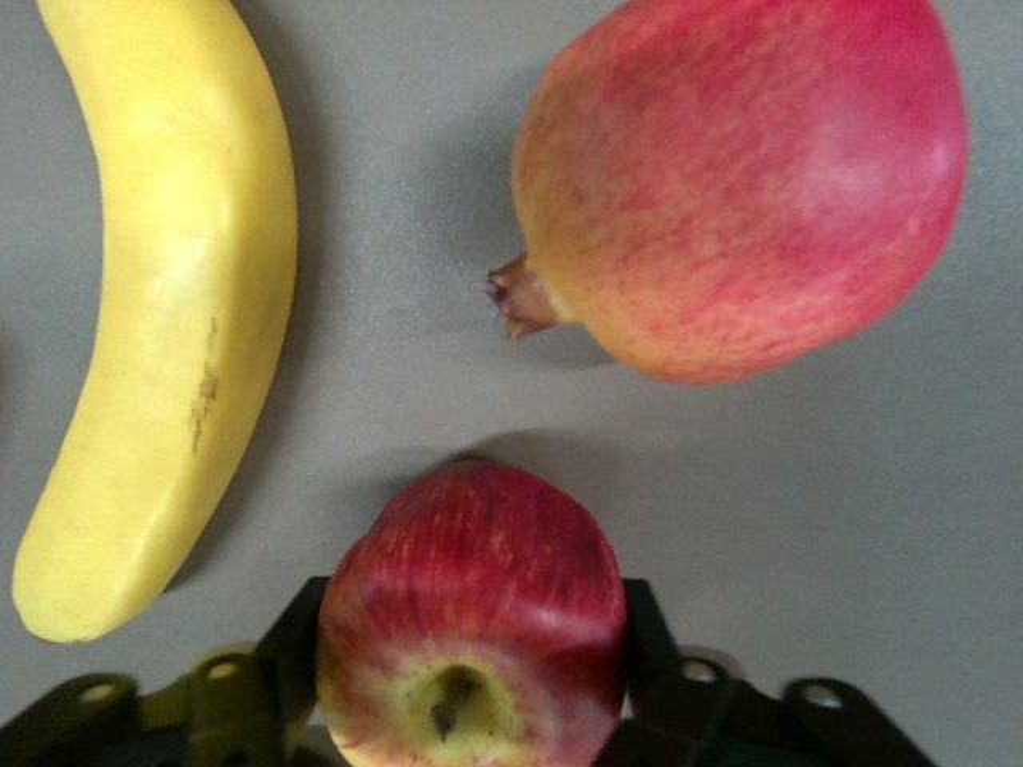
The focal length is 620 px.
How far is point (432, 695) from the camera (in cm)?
12.3
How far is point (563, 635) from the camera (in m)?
0.12
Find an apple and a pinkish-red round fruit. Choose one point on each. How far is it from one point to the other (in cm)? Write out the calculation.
Apple: at (470, 639), depth ≈ 11.6 cm
Pinkish-red round fruit: at (740, 168), depth ≈ 8.6 cm
Gap across the image ≈ 8.7 cm
Depth gap = 11.6 - 8.6 = 3.0 cm
Total distance = √(gap across the image² + depth gap²) = √(8.7² + 3.0²) = 9.2 cm
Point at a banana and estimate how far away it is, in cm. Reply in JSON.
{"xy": [176, 95], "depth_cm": 12.4}
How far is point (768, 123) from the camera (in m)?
0.08
